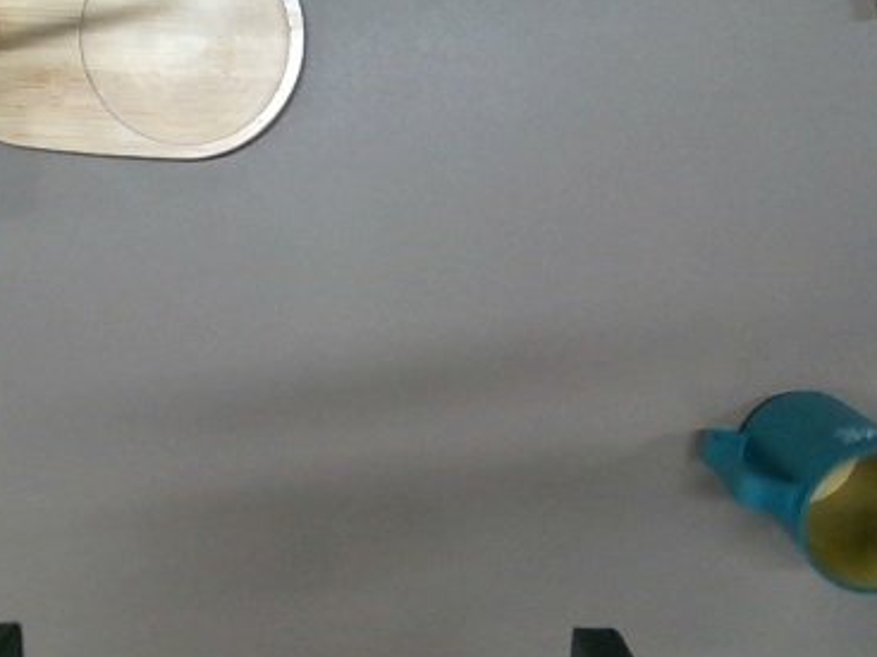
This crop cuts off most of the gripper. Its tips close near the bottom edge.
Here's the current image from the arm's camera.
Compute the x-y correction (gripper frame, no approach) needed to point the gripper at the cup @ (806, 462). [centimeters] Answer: Shift 22 cm right and 4 cm down.
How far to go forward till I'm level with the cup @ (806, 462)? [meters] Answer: That'd be 0.27 m.
